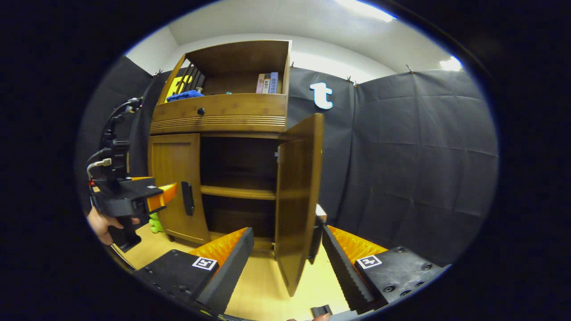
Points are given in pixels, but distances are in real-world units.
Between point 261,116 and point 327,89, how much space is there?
920mm

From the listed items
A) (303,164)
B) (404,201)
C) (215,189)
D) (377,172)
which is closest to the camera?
(303,164)

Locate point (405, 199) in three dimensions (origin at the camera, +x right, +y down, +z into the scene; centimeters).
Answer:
(73.1, 24.4, 62.4)

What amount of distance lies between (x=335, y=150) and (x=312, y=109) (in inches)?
16.19

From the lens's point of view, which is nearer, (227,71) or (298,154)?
(298,154)

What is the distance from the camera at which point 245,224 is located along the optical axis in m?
0.706

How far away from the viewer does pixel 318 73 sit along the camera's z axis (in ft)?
3.375

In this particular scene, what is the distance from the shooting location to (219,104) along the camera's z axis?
410 millimetres

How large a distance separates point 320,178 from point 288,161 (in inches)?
33.09

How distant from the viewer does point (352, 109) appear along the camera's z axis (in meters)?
1.099

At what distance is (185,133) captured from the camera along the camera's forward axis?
40.2 centimetres

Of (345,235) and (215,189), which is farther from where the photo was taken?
(215,189)

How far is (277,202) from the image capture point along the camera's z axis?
44.0 cm

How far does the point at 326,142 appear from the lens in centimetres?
106.7

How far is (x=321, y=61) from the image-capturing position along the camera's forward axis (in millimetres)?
1031

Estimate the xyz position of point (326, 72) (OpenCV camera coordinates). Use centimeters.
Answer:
(38.2, -98.9, 105.0)

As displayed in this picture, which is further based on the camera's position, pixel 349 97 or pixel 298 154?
pixel 349 97

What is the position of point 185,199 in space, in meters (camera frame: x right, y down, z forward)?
(-0.351, 0.138, 0.394)

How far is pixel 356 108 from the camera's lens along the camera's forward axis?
3.583 ft

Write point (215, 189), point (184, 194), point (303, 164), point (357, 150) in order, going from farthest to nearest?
point (357, 150), point (215, 189), point (184, 194), point (303, 164)

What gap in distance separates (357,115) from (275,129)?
0.988 meters

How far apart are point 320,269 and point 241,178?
632 millimetres

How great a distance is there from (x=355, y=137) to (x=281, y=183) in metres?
0.973
